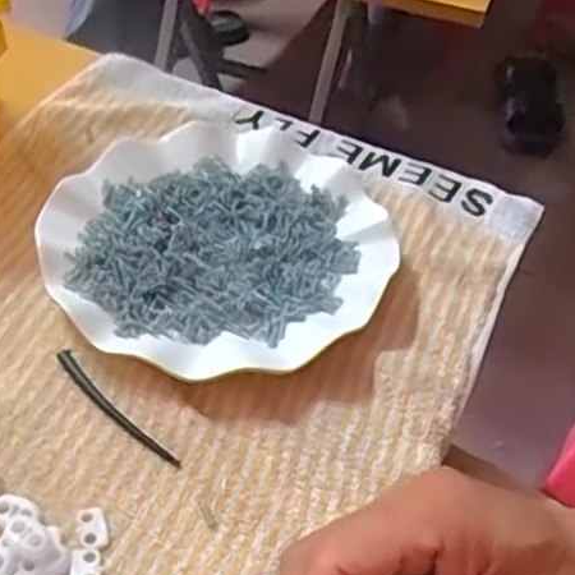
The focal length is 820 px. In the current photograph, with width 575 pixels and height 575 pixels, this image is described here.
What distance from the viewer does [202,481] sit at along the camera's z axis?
14.38 inches

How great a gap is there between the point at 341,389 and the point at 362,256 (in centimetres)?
7.9

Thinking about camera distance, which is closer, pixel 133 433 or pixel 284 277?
pixel 133 433

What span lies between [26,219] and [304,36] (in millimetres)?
952

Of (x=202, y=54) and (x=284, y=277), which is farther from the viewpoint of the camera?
(x=202, y=54)

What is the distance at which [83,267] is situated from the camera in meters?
0.425

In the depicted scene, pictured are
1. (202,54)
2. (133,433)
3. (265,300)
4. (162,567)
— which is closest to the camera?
(162,567)

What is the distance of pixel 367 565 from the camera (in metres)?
0.263

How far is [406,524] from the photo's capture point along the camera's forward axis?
0.263 m

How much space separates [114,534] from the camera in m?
0.347

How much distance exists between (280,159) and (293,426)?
0.177m

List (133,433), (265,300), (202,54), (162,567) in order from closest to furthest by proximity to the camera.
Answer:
(162,567) < (133,433) < (265,300) < (202,54)

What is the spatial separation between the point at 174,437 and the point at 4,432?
3.14 inches

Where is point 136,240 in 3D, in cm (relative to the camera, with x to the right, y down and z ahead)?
(-8.1, -2.5, 44.0)

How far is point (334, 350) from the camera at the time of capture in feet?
1.348

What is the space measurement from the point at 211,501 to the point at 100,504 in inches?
1.93

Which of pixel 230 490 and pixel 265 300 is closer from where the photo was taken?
pixel 230 490

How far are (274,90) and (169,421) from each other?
3.546ft

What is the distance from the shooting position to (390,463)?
0.379 m

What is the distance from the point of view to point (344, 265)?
17.51 inches

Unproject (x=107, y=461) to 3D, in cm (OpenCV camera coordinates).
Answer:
(-8.2, 8.0, 37.2)

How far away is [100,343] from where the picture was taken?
0.392 meters

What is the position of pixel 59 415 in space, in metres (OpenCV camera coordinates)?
(-0.109, 0.061, 0.385)
